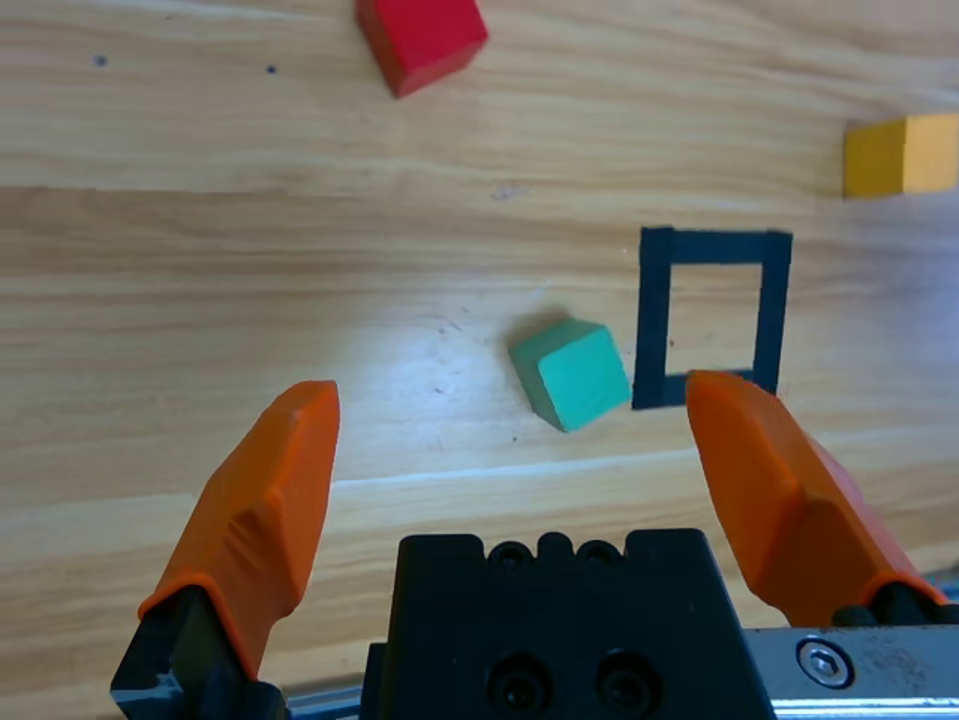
Camera distance of the red cube @ x=421, y=39? Answer: ~236 mm
Does the green cube @ x=570, y=374 surpass 69 mm in width? Answer: No
Need depth of the green cube @ x=570, y=374 from the camera. Answer: ~280 mm
